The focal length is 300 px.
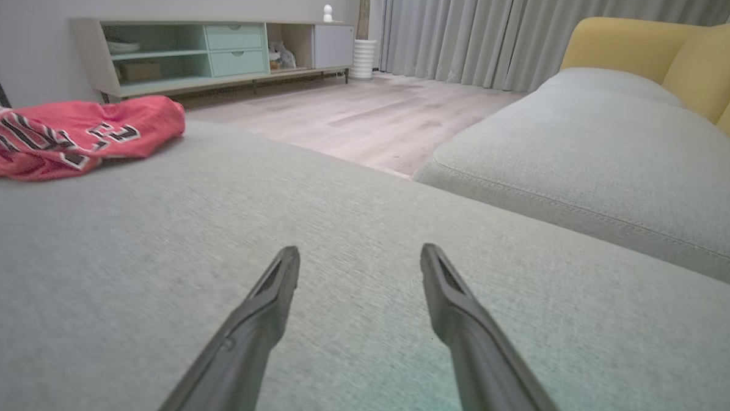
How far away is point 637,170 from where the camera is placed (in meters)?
0.417

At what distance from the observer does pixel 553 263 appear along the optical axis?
0.654 feet

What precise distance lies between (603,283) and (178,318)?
24.3 cm

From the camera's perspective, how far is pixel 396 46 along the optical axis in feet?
11.993

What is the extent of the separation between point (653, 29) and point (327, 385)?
2732 mm

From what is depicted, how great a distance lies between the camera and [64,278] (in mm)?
157

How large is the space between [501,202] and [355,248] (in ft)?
0.993

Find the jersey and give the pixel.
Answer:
[68,135]

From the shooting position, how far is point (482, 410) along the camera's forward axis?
0.192 ft

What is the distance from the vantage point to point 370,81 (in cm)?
321.7

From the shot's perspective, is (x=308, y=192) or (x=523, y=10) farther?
(x=523, y=10)

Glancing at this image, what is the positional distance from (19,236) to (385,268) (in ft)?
0.817

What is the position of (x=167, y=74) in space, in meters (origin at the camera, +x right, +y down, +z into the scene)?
(-1.270, -0.840, 1.936)

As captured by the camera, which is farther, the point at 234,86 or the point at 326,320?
the point at 234,86

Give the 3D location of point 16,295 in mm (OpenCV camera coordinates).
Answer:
(-189, 48, 145)

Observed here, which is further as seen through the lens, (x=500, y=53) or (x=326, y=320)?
(x=500, y=53)

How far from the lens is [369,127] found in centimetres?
179.6

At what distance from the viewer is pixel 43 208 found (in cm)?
21.9
